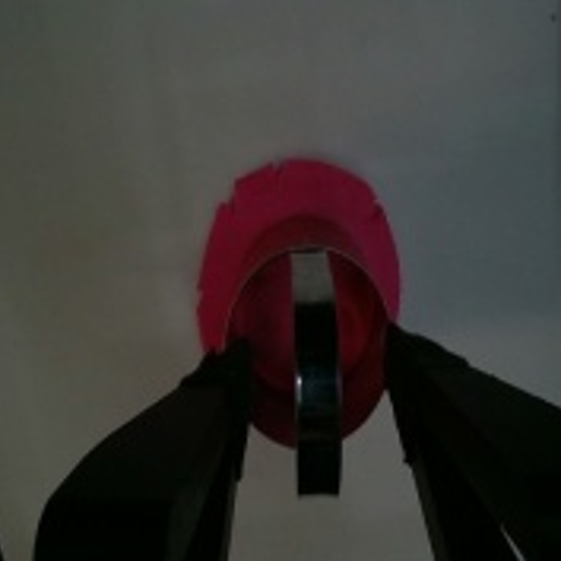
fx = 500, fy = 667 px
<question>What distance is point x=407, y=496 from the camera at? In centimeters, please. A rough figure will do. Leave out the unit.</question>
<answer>25</answer>
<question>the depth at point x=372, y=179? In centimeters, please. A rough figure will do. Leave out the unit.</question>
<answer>21</answer>
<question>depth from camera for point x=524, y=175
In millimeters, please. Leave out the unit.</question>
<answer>215</answer>
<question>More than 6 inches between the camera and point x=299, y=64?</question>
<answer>Yes</answer>
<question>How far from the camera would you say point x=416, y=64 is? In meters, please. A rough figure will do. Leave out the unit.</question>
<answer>0.20</answer>
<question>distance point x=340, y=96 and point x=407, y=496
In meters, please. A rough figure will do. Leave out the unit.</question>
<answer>0.15</answer>
